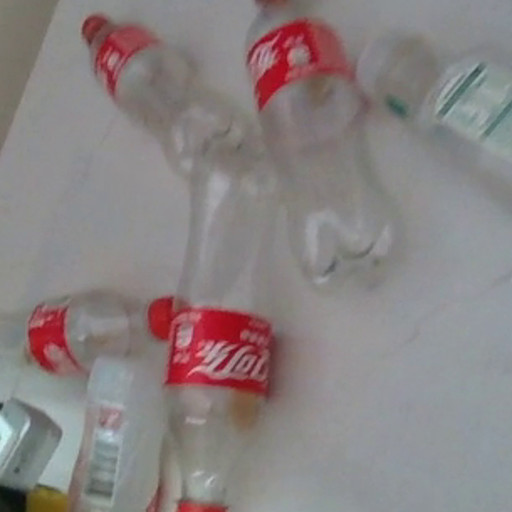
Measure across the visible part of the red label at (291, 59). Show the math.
Actual size: about 5.6 cm
Opposite edges: (252, 73), (340, 42)
Size in the image = sqrt((340 - 252)^2 + (73 - 42)^2) = 93 px
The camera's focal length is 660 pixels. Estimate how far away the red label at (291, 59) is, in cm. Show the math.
Distance from the camera = focal length * actual size / size in the image = 660 * 5.6 / 93 = 39.7 cm
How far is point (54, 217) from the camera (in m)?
0.62
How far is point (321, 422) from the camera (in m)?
0.38
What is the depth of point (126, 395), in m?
0.41
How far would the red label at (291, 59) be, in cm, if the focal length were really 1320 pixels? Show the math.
Distance from the camera = focal length * actual size / size in the image = 1320 * 5.6 / 93 = 79.5 cm
